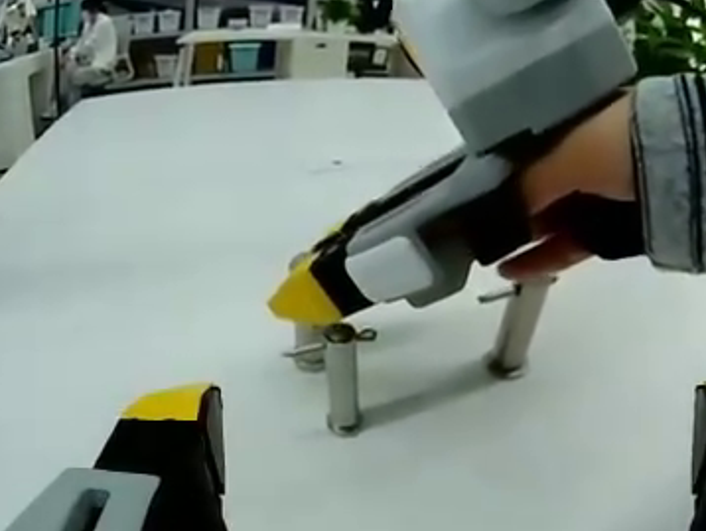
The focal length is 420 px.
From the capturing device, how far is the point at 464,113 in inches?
4.72

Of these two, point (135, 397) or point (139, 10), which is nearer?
point (135, 397)

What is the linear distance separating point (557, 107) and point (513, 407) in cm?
15.8

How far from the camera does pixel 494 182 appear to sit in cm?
12.4

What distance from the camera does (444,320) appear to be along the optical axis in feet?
0.870

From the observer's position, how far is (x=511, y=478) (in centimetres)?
16.8

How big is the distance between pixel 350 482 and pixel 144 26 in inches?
201.43

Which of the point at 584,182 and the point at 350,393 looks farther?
the point at 350,393

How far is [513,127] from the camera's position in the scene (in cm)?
11.9

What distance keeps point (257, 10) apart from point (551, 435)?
501.3cm

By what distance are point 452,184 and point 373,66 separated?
3887mm

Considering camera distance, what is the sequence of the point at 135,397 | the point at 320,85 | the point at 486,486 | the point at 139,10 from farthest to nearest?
the point at 139,10
the point at 320,85
the point at 135,397
the point at 486,486

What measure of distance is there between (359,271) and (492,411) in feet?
0.365

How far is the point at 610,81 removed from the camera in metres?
0.105

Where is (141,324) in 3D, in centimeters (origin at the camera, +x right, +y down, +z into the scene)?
(-14.1, 4.2, 24.9)

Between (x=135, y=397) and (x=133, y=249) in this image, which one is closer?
(x=135, y=397)

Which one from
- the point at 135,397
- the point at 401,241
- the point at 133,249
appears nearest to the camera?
the point at 401,241

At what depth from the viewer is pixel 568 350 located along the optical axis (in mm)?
236

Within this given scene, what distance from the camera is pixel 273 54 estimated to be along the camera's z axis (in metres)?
4.087

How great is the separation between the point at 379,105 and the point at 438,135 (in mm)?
205

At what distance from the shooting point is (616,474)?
0.521ft

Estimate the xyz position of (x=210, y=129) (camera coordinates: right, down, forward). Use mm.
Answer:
(-230, -199, 600)

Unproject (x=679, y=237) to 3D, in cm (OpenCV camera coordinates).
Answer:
(10.7, -0.6, 10.8)
